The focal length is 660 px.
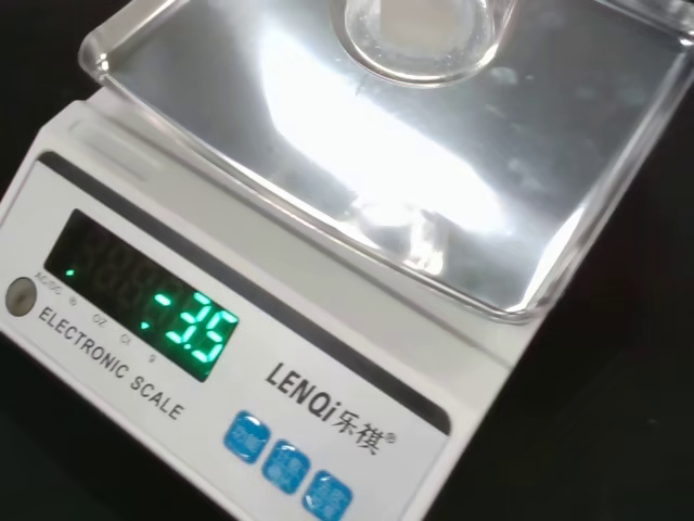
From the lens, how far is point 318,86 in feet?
0.796

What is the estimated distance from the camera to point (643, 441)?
0.255 meters

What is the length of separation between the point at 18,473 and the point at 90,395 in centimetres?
5.0

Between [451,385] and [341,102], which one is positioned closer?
[451,385]

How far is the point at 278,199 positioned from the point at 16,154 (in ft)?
0.564

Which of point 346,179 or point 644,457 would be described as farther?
point 644,457

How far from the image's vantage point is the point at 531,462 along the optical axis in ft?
0.825

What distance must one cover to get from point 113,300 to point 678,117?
27.2cm

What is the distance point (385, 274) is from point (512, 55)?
98 millimetres

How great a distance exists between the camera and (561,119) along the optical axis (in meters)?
0.235

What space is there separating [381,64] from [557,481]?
0.169 metres

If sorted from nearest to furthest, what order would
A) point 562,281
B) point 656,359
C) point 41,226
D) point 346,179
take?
point 562,281
point 346,179
point 41,226
point 656,359

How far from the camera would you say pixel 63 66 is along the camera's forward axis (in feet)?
1.129

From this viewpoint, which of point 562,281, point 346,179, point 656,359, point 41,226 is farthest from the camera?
point 656,359

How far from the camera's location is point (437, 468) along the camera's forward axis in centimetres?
19.9

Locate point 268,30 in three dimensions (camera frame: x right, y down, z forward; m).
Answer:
(-0.031, -0.088, 0.255)

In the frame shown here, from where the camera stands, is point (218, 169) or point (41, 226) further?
point (41, 226)

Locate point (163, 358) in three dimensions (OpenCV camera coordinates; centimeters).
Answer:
(-6.4, 3.4, 22.9)

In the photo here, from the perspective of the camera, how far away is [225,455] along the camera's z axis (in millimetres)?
218

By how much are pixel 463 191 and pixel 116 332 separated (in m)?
0.131

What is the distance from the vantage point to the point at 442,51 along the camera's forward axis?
250mm

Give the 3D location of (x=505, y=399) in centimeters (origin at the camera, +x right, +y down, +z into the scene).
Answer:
(6.1, 5.5, 26.2)

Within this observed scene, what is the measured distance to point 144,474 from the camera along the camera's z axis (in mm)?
251
